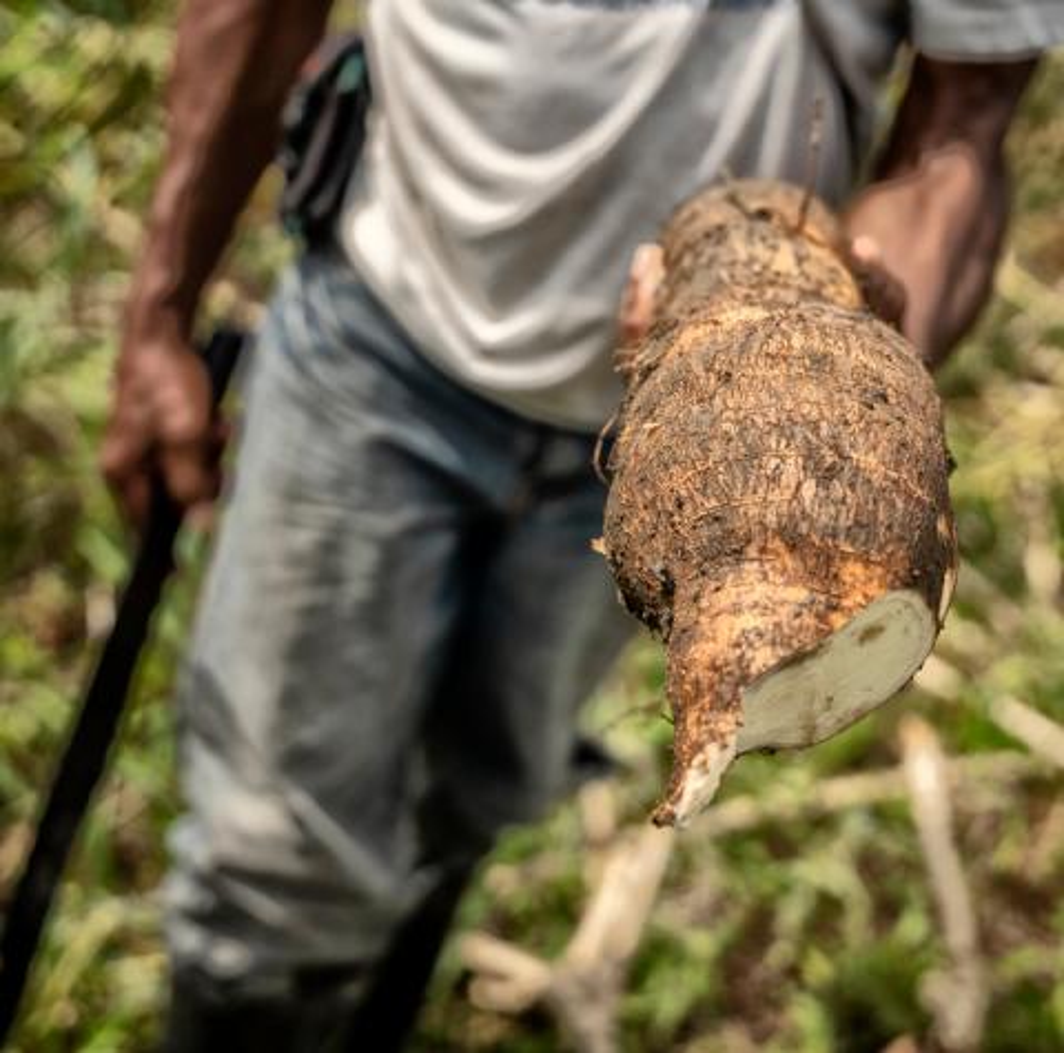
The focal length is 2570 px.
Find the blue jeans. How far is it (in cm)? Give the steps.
Pixel: (375, 641)
Opposite edges: (282, 980), (435, 369)
Apparent span = sqrt((435 - 282)^2 + (980 - 369)^2) = 630 px
Real span ≈ 45.3 cm
Distance = focal length * real span / apparent span = 2570 * 45.3 / 630 = 184.8 cm
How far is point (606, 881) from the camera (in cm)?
238.5
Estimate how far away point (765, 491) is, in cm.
126.0
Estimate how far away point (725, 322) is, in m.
1.348
